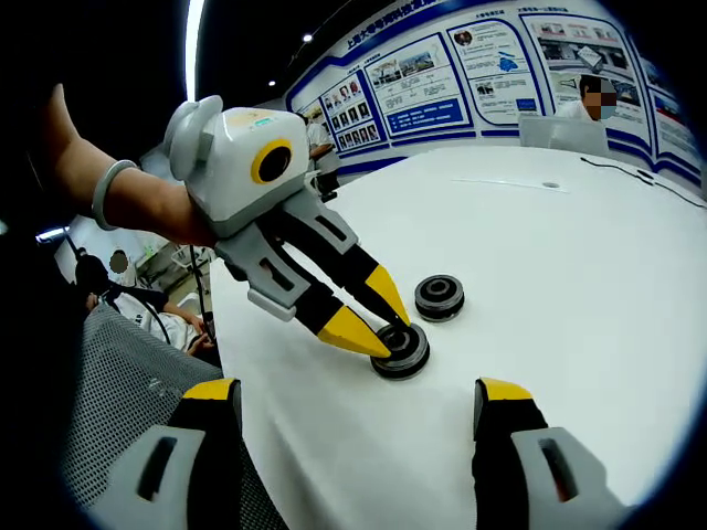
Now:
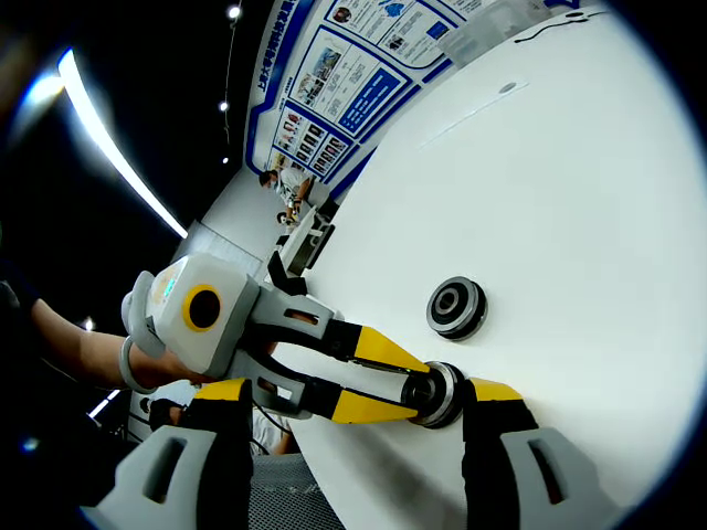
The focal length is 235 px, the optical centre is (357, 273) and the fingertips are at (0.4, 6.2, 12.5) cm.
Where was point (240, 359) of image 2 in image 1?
[251, 232]
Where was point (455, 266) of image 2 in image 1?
[451, 269]
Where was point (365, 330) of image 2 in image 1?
[379, 268]
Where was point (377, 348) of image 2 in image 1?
[383, 286]
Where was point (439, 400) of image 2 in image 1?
[408, 352]
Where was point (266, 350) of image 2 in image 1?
[276, 240]
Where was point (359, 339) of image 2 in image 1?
[373, 272]
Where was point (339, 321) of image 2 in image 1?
[361, 250]
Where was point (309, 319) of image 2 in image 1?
[336, 234]
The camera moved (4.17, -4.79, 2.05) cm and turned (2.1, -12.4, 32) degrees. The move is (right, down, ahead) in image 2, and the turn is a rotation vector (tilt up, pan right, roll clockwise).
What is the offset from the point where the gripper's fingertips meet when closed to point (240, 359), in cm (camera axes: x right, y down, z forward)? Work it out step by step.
Match in image 1: (251, 232)
Lens distortion: too large to triangulate
Depth by eye ≈ 13.7 cm
Right of the camera ≈ -7.9 cm
Down from the camera ≈ 5.8 cm
Offset = (right, down, depth) − fingertips = (-7.9, 5.8, 13.7) − (0.4, 6.2, 12.5) = (-8.3, -0.4, 1.2) cm
If I closed now, would that point be between the fingertips? no
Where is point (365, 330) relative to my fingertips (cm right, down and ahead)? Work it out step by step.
Match in image 1: (379, 268)
Lens distortion: small
Without the rotation = (379, 268) rotated by (-2.1, 12.4, -32) degrees = (425, 251)
Parallax in y = 251 − 330 = -79 px
Pixels from centre = 251 − 273 = -22 px
Depth = (focal length × move down − pixels from centre × move ahead) ÷ parallax = (235 × (-4.79) − (-22) × 2.05) ÷ (-79) = (-1125.65 − (-45.1)) ÷ (-79) = -1080.55 ÷ (-79) = 13.7 cm
Right of the camera = (x − centre x) × depth ÷ focal length = (365 − 357) × 13.7 ÷ 235 = 0.5 cm
Down from the camera = (y − centre y) × depth ÷ focal length = (330 − 273) × 13.7 ÷ 235 = 3.3 cm
Offset = (right, down, depth) − fingertips = (0.5, 3.3, 13.7) − (0.4, 6.2, 12.5) = (0.1, -2.9, 1.2) cm
If I closed now, would that point be between the fingertips? no
